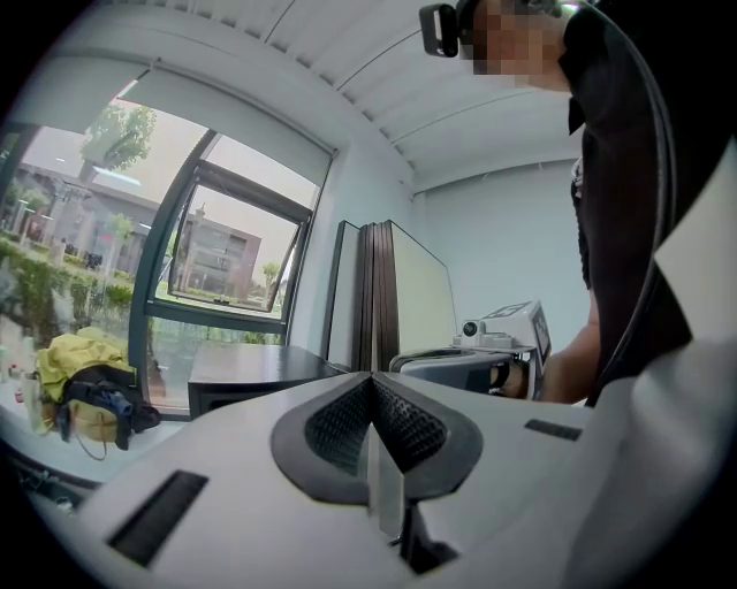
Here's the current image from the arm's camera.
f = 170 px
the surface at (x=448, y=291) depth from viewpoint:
136.6 cm
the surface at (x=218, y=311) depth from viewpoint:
86.4 cm
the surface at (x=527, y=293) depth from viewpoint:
104.6 cm
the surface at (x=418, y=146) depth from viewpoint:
138.2 cm
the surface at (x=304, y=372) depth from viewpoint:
38.4 cm
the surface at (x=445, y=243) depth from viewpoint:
156.8 cm
